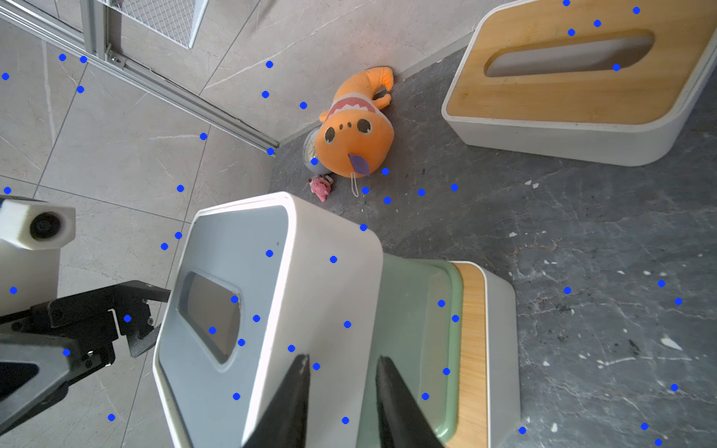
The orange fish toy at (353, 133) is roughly 4.3 inches across.
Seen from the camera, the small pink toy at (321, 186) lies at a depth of 19.5 inches.
